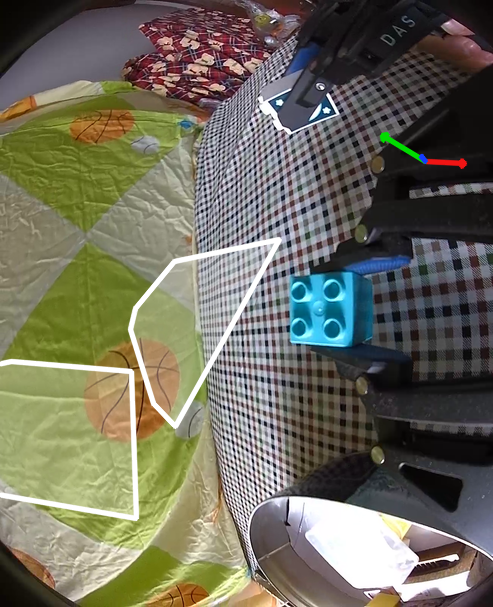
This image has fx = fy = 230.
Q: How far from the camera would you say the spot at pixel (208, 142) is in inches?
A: Maybe 14.7 in.
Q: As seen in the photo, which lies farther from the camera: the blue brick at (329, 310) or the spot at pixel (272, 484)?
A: The spot at pixel (272, 484) is the more distant one.
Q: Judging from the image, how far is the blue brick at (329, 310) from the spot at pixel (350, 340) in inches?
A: They're about 0.6 in apart.
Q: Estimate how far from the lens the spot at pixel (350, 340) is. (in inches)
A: 3.5 in from the camera.
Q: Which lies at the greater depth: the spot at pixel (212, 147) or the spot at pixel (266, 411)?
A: It would be the spot at pixel (212, 147).
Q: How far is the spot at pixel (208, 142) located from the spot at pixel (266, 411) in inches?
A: My estimate is 19.2 in.
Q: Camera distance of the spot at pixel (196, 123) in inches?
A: Somewhere near 16.7 in.
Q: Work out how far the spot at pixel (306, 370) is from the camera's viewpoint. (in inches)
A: 8.1 in, roughly.
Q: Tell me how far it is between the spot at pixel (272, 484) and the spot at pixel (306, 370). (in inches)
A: About 6.9 in, straight-line.
